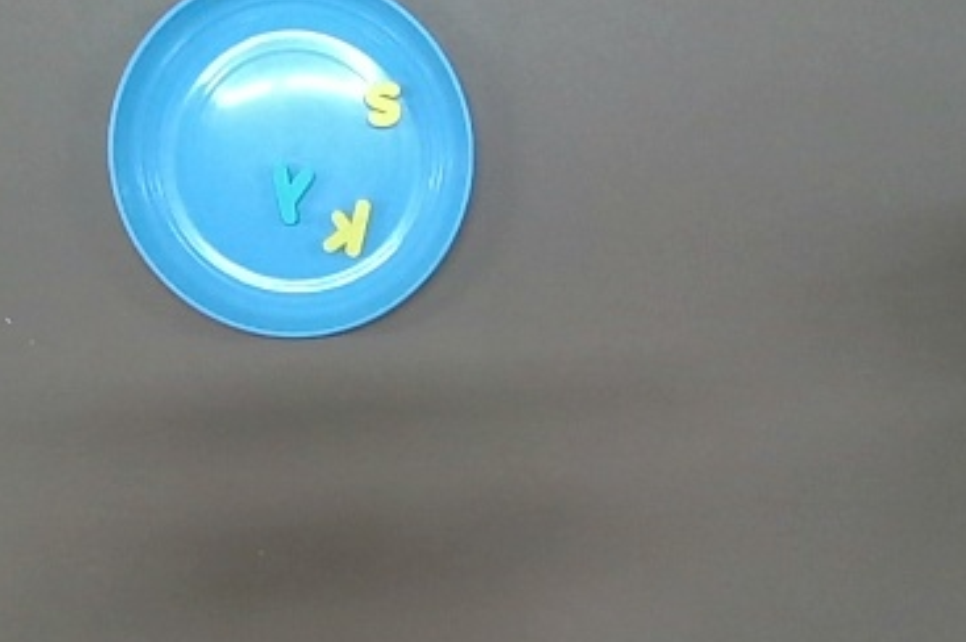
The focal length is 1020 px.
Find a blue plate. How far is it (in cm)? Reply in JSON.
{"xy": [288, 114], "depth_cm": 56.6}
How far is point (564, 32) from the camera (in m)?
0.570
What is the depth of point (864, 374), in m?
0.616
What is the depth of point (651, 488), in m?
0.626
